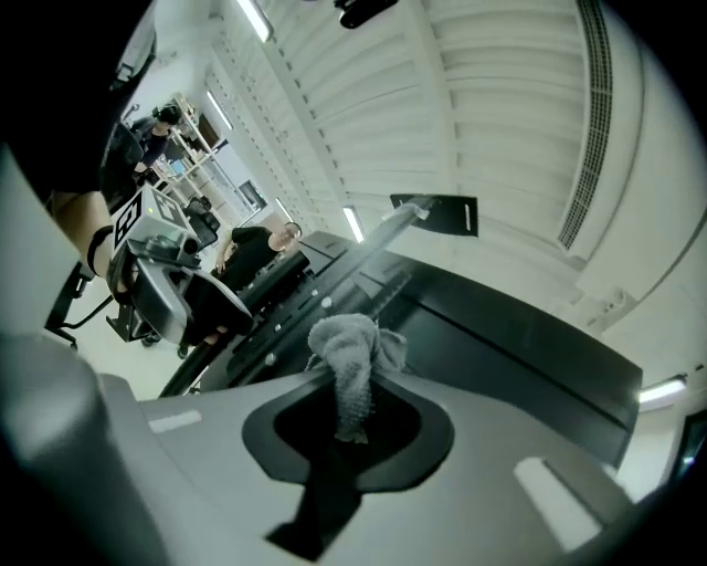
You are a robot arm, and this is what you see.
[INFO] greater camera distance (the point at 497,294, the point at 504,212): point at 504,212
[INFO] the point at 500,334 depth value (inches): 8.3
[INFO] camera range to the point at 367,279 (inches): 16.5
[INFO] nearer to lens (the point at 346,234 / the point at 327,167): point at 327,167
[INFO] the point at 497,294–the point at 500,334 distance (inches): 3.7
